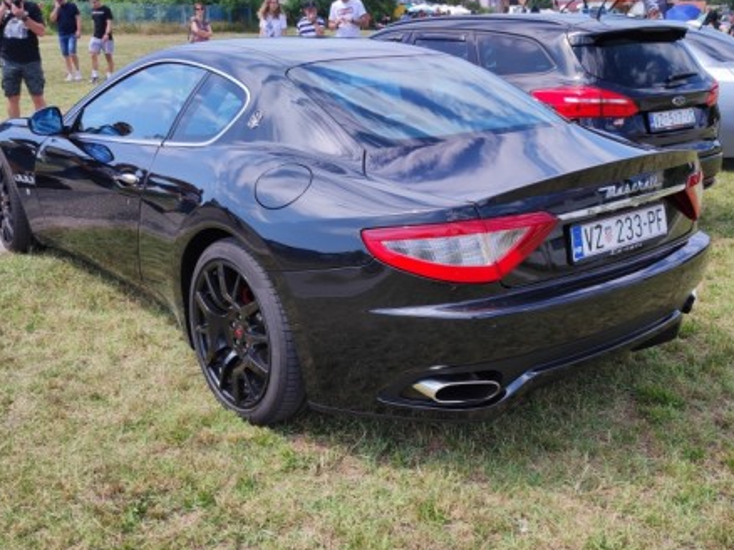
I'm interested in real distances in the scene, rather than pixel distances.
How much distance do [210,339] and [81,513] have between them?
2.94 feet

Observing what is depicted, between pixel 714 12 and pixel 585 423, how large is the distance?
22.8 metres

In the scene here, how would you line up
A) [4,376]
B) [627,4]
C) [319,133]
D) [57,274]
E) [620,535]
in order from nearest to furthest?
[620,535] < [319,133] < [4,376] < [57,274] < [627,4]

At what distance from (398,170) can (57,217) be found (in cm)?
250

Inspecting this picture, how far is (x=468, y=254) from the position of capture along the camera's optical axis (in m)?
2.39

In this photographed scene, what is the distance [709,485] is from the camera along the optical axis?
2691 mm

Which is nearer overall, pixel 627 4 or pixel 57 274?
pixel 57 274

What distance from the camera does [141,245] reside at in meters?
3.53

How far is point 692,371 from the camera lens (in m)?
3.54

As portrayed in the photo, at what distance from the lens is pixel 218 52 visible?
3559mm

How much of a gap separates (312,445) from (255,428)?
0.24 m

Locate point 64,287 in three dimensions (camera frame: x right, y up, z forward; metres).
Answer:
(-1.77, -0.07, 4.48)

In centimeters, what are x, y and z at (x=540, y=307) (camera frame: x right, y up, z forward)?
(56, -11, 249)

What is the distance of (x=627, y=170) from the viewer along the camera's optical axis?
2765mm

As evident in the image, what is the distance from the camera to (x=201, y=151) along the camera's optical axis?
3201 mm

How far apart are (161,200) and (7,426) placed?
1.10 metres

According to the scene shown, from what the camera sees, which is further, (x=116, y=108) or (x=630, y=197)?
(x=116, y=108)

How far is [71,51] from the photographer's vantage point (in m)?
16.0

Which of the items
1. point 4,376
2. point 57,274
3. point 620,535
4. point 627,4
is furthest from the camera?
point 627,4

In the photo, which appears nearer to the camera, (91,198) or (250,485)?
(250,485)

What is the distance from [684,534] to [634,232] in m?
1.05

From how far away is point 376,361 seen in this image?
2551mm

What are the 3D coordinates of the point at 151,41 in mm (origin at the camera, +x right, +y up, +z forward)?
(-9964, 10815, 35413)
